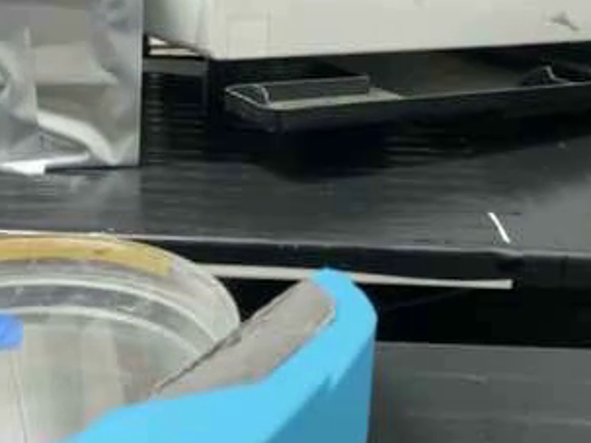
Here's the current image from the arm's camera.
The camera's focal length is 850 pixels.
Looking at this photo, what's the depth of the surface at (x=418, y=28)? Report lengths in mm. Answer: 385
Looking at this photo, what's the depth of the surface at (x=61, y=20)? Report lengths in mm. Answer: 314
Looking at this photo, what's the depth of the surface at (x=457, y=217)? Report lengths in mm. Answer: 296
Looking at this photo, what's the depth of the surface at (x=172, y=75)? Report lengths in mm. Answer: 494
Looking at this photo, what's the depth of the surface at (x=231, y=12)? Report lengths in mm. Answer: 334
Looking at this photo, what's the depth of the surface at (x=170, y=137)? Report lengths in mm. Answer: 377
